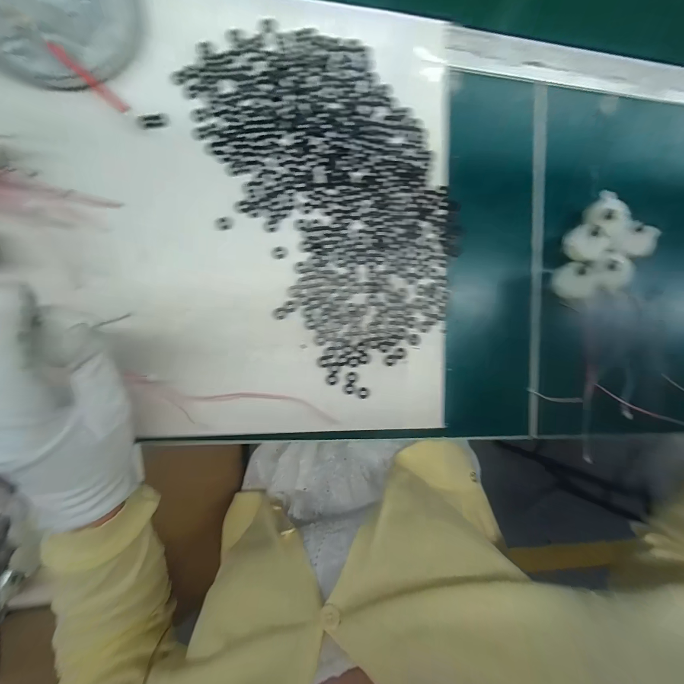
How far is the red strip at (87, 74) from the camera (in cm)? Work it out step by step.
Endpoints: (46, 41), (128, 113)
Physical size ≈ 8.4 cm
Apparent size = sqrt((128 - 46)^2 + (113 - 41)^2) = 109 px
Focal length ≈ 290 px
Depth = focal length * physical size / apparent size = 290 * 8.4 / 109 = 22.3 cm
